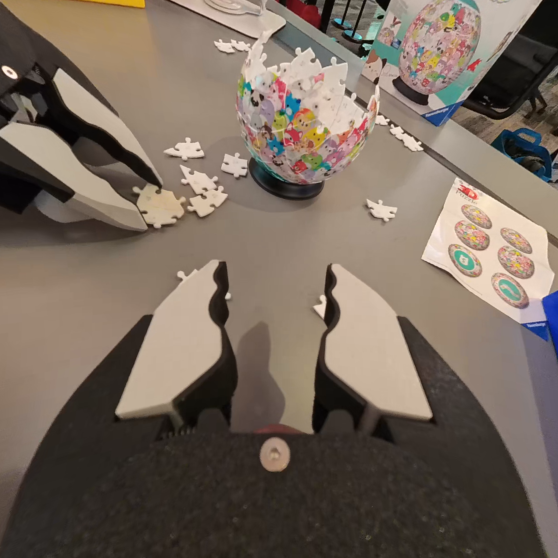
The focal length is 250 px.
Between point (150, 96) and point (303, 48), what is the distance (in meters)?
0.371

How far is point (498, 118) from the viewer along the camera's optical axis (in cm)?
133.8

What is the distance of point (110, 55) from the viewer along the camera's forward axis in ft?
1.101

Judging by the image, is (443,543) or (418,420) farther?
(418,420)

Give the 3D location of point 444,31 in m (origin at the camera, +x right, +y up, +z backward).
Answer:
(0.261, 0.388, -0.397)

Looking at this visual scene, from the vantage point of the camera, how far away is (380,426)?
6.1cm

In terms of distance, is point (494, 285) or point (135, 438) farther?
point (494, 285)

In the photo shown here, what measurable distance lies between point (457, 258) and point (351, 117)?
7.79 inches

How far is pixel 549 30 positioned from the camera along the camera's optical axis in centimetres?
114.2

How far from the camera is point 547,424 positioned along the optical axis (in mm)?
203

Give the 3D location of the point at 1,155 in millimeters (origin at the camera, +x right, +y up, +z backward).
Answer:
(-146, 65, -130)

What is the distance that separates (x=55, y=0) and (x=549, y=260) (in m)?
0.797

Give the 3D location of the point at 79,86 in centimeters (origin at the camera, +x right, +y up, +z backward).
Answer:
(-14.0, 13.5, -17.6)

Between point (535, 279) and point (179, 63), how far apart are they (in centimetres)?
55.7

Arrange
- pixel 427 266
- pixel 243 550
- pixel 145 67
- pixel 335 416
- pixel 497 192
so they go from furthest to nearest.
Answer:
pixel 497 192 → pixel 145 67 → pixel 427 266 → pixel 335 416 → pixel 243 550

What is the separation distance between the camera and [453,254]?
288 mm

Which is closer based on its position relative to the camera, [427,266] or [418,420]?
[418,420]

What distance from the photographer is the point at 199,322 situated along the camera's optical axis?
3.37 inches

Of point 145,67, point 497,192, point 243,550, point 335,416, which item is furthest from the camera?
point 497,192

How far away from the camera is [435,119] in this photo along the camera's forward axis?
0.459m

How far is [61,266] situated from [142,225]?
0.063 m

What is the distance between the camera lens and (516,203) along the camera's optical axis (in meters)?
0.385

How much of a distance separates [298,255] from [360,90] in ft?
1.387
